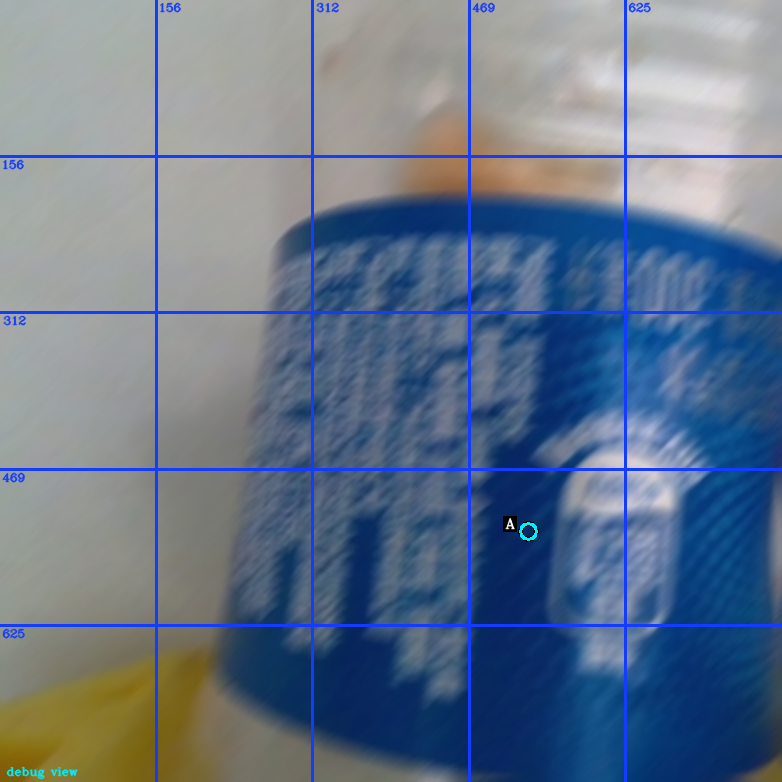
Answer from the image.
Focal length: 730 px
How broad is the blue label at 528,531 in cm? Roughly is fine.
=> 5 cm.
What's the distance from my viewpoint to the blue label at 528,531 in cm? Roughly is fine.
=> 6 cm.
